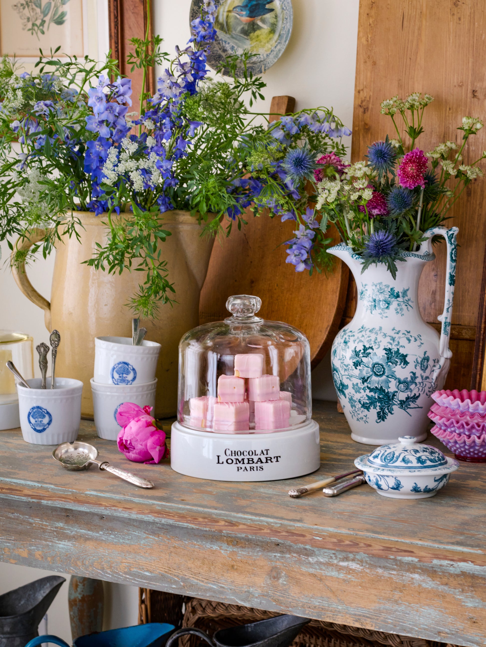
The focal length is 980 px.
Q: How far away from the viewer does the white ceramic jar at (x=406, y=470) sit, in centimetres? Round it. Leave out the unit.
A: 110
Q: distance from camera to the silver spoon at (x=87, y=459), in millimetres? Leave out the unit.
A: 1230
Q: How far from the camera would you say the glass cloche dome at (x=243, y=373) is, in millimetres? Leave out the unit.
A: 1202
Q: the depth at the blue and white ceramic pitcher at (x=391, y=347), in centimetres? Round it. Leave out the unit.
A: 127
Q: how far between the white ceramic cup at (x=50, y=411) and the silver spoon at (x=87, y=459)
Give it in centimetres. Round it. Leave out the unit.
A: 9
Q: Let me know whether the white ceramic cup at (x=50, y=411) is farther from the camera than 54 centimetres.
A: yes
